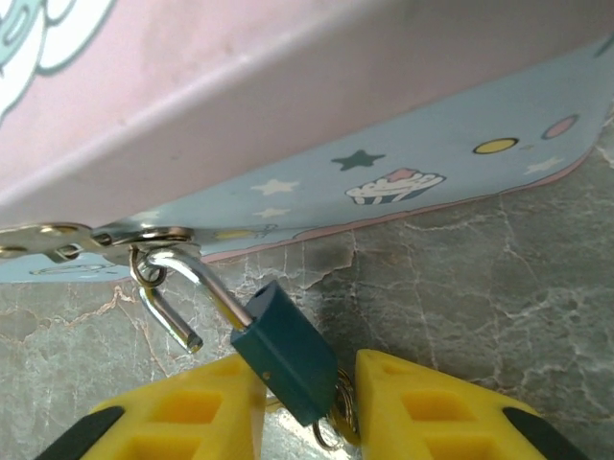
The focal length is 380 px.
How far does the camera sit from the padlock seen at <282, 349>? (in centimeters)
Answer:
around 7.5 centimeters
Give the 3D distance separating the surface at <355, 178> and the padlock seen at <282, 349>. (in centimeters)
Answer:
around 3.8 centimeters
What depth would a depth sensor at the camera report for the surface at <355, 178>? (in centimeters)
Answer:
around 5.8 centimeters
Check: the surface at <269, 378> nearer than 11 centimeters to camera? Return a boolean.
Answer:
true
